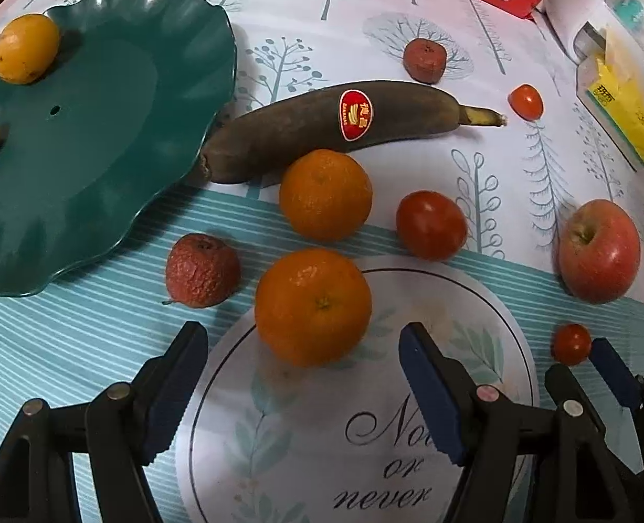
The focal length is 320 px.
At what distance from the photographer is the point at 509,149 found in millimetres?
197

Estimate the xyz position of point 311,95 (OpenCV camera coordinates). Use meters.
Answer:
(-0.004, -0.076, 0.134)

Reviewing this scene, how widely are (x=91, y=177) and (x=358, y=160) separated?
14.4cm

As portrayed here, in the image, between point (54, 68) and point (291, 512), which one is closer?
point (291, 512)

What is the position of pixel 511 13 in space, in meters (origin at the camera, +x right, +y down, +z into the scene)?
(0.261, -0.320, 0.275)

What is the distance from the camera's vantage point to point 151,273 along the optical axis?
13.4cm

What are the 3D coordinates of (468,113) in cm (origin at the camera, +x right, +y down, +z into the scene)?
(8.1, -7.9, 14.9)

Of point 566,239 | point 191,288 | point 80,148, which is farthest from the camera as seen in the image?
point 566,239

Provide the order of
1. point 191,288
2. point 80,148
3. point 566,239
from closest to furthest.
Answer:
point 191,288 < point 80,148 < point 566,239

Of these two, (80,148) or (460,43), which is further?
(460,43)

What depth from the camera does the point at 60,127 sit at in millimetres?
133

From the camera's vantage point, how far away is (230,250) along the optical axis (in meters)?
0.13

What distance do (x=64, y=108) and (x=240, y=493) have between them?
9.34 inches

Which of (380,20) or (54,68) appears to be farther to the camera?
(380,20)

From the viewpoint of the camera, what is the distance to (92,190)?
0.13 meters

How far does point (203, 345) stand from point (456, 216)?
121 millimetres

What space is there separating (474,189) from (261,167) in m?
0.13

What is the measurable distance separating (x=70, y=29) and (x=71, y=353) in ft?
0.78

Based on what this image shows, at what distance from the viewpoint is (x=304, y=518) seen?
0.12 meters

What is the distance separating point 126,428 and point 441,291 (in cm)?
14.9

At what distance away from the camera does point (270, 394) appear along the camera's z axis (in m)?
0.13

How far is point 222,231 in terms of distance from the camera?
0.475 feet

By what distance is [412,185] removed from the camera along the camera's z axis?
17.0 cm
